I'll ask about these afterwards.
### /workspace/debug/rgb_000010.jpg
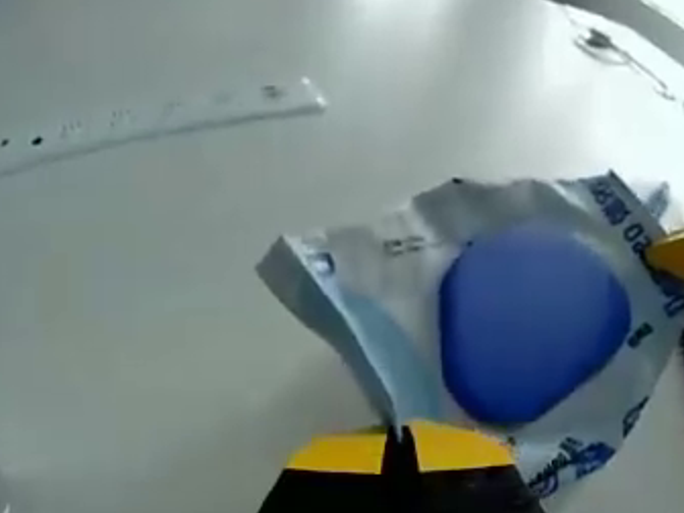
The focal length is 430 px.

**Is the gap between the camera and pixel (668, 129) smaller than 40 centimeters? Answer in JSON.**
{"value": false}

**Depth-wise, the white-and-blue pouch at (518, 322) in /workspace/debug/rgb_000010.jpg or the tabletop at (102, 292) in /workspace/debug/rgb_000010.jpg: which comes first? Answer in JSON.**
{"value": "white-and-blue pouch"}

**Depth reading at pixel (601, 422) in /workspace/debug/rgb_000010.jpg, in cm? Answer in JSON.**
{"value_cm": 13.8}

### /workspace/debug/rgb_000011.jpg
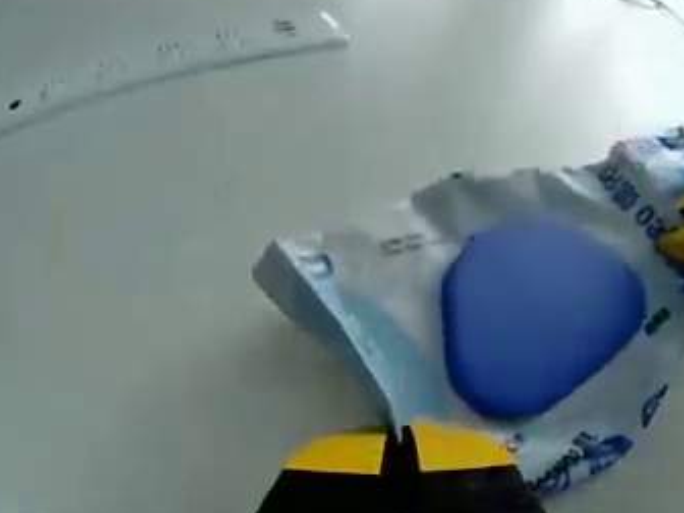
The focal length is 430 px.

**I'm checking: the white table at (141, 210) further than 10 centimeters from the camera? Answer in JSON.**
{"value": true}

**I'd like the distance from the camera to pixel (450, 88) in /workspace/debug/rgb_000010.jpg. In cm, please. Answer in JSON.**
{"value_cm": 41.7}

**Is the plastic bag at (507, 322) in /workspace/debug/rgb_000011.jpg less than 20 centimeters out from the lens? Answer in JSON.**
{"value": true}

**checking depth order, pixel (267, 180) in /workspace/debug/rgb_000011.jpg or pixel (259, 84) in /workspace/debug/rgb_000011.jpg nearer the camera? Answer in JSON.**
{"value": "pixel (267, 180) in /workspace/debug/rgb_000011.jpg"}

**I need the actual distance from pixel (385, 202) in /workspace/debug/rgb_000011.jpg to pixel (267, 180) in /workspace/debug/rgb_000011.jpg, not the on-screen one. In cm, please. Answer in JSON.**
{"value_cm": 5.5}

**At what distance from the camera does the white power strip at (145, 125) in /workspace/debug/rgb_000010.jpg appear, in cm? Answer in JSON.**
{"value_cm": 29.2}

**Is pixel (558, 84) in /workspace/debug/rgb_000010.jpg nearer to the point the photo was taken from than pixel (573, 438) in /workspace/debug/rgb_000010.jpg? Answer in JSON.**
{"value": false}

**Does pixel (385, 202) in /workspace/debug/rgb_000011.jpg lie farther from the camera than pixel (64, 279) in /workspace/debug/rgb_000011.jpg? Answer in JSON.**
{"value": true}

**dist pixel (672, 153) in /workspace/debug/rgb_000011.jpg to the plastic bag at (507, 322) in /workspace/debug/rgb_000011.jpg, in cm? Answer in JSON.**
{"value_cm": 21.2}

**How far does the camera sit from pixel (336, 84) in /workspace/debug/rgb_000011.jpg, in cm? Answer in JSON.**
{"value_cm": 24.5}

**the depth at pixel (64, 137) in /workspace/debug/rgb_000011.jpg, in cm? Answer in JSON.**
{"value_cm": 19.9}

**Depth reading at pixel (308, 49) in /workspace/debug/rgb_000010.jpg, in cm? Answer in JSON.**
{"value_cm": 41.6}

